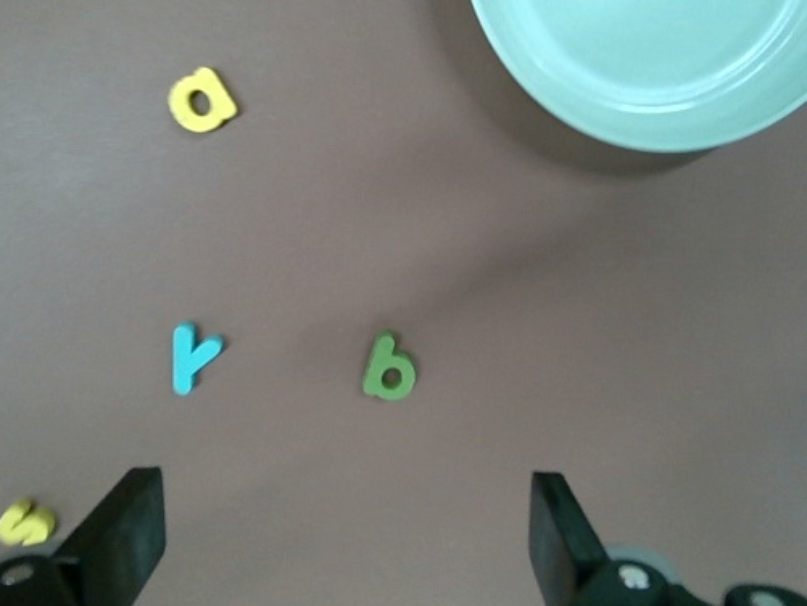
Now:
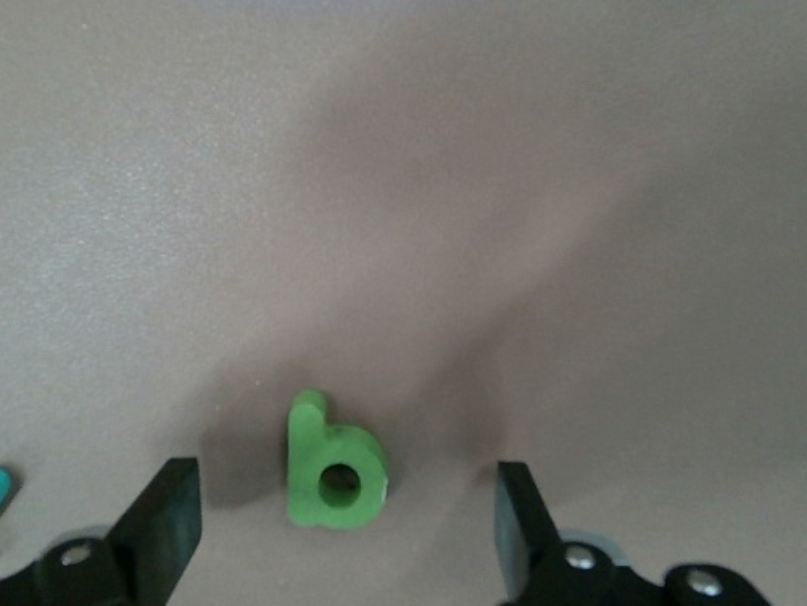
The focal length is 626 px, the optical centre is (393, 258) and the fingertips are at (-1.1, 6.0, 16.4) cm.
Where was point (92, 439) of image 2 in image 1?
[271, 330]
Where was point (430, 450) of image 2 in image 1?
[439, 369]
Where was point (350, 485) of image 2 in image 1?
[396, 379]
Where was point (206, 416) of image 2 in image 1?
[333, 331]
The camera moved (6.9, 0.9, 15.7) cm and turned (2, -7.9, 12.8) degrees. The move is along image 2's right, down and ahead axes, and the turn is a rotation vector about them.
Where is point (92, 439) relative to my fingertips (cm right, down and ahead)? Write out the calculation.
Same point in image 1: (271, 330)
Lens distortion: small
Corrected for the turn = (271, 330) rotated by (-2, 7.9, -12.8) degrees = (379, 366)
Shift in x = 379 − 92 = 287 px
Pixels from centre = 379 − 393 = -14 px
Depth = (focal length × move right − pixels from centre × move ahead) / shift = (626 × 6.9 − (-14) × 15.7) / 287 = (4319.4 − (-219.8)) / 287 = 4539.2 / 287 = 15.8 cm
Right of the camera = (x − centre x) × depth / focal length = (92 − 393) × 15.8 / 626 = -7.6 cm
Down from the camera = (y − centre y) × depth / focal length = (439 − 258) × 15.8 / 626 = 4.6 cm
Offset = (right, down, depth) − fingertips = (-7.6, 4.6, 15.8) − (-1.1, 6.0, 16.4) = (-6.5, -1.4, -0.6) cm
Between the fingers? no
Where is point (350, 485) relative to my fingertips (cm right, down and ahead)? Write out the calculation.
Same point in image 1: (396, 379)
Lens distortion: small
Corrected for the turn = (396, 379) rotated by (-2, 7.9, -12.8) degrees = (512, 390)
Shift in x = 512 − 350 = 162 px
Pixels from centre = 512 − 393 = 119 px
Depth = (focal length × move right − pixels from centre × move ahead) / shift = (626 × 6.9 − 119 × 15.7) / 162 = (4319.4 − 1868.3) / 162 = 2451.1 / 162 = 15.1 cm
Right of the camera = (x − centre x) × depth / focal length = (350 − 393) × 15.1 / 626 = -1.0 cm
Down from the camera = (y − centre y) × depth / focal length = (485 − 258) × 15.1 / 626 = 5.5 cm
Offset = (right, down, depth) − fingertips = (-1.0, 5.5, 15.1) − (-1.1, 6.0, 16.4) = (0.1, -0.5, -1.3) cm
Between the fingers? yes
